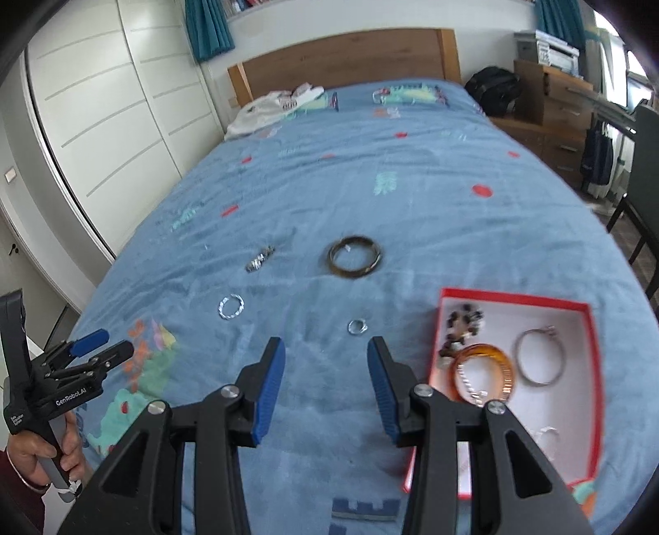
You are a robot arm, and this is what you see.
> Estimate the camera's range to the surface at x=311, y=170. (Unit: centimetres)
59.4 cm.
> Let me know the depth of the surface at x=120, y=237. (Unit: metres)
0.934 m.
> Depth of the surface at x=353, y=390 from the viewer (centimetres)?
23.3 cm.
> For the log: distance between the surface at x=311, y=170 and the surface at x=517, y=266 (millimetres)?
505 mm.
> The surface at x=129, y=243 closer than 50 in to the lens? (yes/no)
Yes.
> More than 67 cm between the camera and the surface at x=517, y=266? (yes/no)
No.
